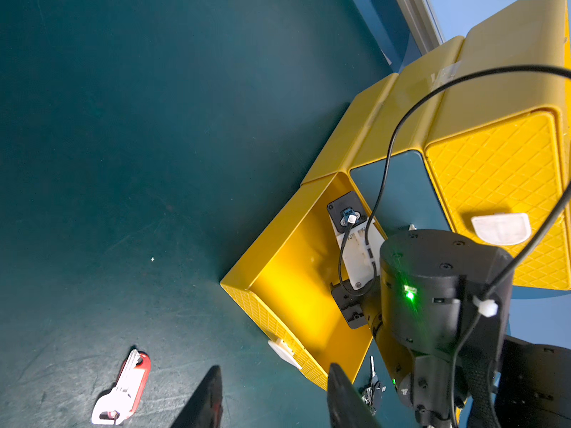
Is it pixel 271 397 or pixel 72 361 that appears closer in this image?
pixel 72 361

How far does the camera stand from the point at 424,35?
0.398 meters

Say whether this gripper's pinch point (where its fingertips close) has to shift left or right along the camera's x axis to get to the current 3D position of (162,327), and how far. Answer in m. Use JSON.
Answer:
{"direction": "left", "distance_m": 0.104}

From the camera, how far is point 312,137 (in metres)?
0.337

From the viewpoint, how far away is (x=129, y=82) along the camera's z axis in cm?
20.1

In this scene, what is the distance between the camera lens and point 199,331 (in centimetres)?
22.0

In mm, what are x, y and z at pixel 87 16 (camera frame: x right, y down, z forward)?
(-153, -143, 187)

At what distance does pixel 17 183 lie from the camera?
154 millimetres

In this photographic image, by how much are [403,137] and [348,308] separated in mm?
167

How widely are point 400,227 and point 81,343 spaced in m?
0.298

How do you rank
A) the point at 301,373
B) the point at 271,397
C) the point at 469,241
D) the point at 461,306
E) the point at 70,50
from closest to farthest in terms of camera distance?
the point at 461,306
the point at 469,241
the point at 70,50
the point at 271,397
the point at 301,373

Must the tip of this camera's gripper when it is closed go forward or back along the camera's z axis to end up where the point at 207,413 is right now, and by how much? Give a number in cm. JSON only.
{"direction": "back", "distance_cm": 2.6}

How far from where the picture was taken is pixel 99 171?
182 millimetres

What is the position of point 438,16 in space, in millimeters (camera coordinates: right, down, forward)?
(251, -304, 423)

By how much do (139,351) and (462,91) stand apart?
0.337 meters

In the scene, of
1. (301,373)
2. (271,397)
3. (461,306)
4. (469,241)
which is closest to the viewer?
(461,306)

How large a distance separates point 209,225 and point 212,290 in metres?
0.060

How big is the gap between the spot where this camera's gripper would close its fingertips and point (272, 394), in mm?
223

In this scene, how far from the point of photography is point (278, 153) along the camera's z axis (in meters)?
0.296

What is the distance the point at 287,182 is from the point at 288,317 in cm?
15.4

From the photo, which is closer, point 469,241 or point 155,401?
point 469,241

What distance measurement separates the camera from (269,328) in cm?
23.7

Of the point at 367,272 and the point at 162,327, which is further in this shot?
the point at 367,272

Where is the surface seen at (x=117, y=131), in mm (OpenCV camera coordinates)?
(-137, -62, 193)

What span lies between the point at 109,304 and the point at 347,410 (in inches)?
7.60

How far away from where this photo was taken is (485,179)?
18.8 centimetres

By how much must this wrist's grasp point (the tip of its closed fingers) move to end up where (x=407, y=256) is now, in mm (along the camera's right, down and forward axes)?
(80, -30, 61)
